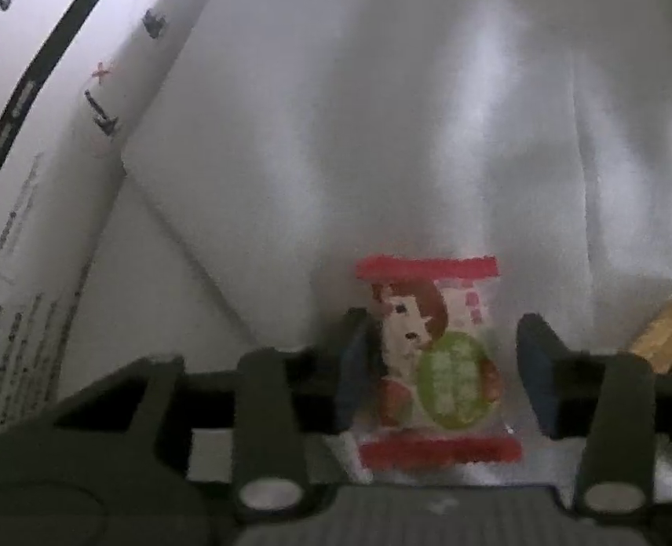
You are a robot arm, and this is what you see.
Query: Could you tell me how far apart pixel <87, 73> and pixel <21, 309> really are? Report lengths in centimeters.
Result: 8.5 cm
Query: Can you estimate how far pixel <58, 70> is from pixel <166, 425>? Report lengths in centimeters.
Result: 14.7 cm
Query: Can you tell how far pixel <58, 70> is from the camera? Report lengths in centimeters.
Result: 17.7 cm
Query: How far off is pixel <166, 425> from whoever took this picture? Report lengths in centimeters.
Result: 8.3 cm
Query: More than 40 cm between the camera and pixel <400, 54>?
Result: no
Query: is pixel <87, 73> closer than 40 cm to the camera
Result: yes
Query: Depth check: is pixel <340, 79> in front of pixel <21, 309> from the camera's point of view?
Result: no
